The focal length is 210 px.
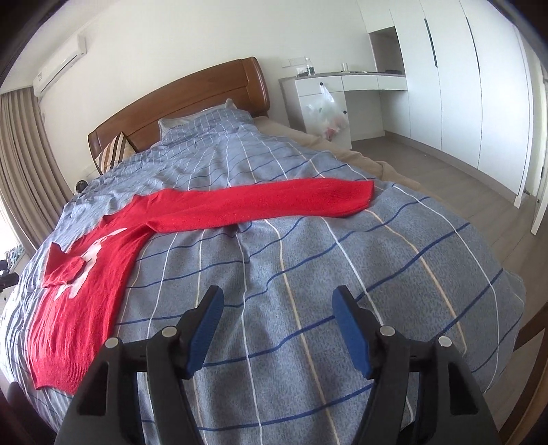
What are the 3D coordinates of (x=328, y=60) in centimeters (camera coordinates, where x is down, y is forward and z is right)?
(-178.5, 154.9, 52.1)

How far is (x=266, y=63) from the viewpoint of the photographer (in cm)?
149.3

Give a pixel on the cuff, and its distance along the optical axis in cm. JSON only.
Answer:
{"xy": [360, 199], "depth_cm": 21.2}

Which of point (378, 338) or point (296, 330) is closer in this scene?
point (378, 338)

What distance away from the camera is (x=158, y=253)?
0.250 metres

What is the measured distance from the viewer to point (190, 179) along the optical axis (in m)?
0.452

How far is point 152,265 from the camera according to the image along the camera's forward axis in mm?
233

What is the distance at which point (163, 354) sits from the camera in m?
0.058

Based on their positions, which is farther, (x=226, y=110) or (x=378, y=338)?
(x=226, y=110)

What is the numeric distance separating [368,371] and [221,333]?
0.409 ft

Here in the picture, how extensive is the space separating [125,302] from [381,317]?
0.256 metres

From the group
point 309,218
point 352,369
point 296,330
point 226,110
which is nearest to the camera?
point 352,369

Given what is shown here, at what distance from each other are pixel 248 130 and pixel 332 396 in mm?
950

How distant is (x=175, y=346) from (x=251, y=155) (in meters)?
0.403

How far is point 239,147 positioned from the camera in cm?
51.6

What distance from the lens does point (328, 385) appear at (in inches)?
3.91

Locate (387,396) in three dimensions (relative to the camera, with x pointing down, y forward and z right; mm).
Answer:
(48, 42, 32)

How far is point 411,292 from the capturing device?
4.44 inches
